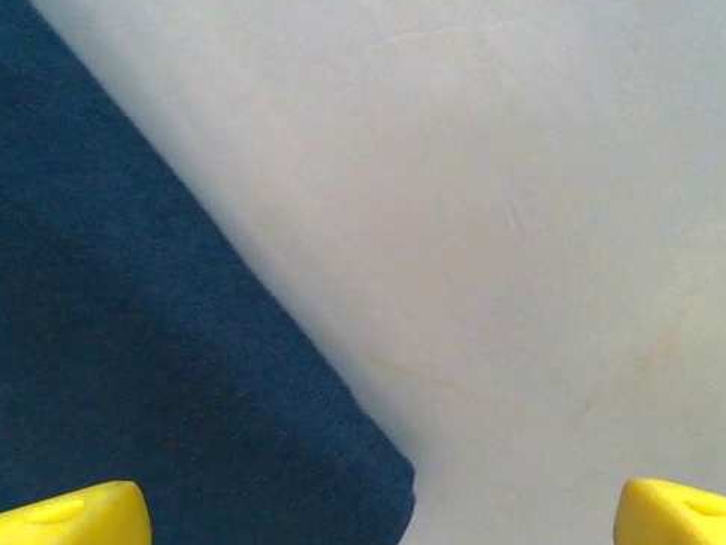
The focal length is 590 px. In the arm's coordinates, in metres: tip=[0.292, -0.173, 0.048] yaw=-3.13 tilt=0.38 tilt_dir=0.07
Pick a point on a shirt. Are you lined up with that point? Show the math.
Shirt: at (72, 311)
Spot straight below the gripper: (438, 400)
Error right in the picture ≈ -0.084 m
Error up in the picture ≈ 0.011 m
Picture right, in the arm's axes = (cos(yaw), sin(yaw)) = (cos(-3.13), sin(-3.13)) = (-1.000, -0.012)
Picture up, in the arm's axes = (-sin(yaw), cos(yaw)) = (0.012, -1.000)
Move = error right × picture right + error up × picture up = -0.084 × (-1.000, -0.012) + 0.011 × (0.012, -1.000) = (0.084, -0.010) m
Target = tip + move = (0.292, -0.173) + (0.084, -0.010) = (0.376, -0.183) m
Length of the move = √(0.084² + (-0.010)²) = 0.085 m
Lined up (within 0.02 m)? 0.085 ≥ 0.02, so no
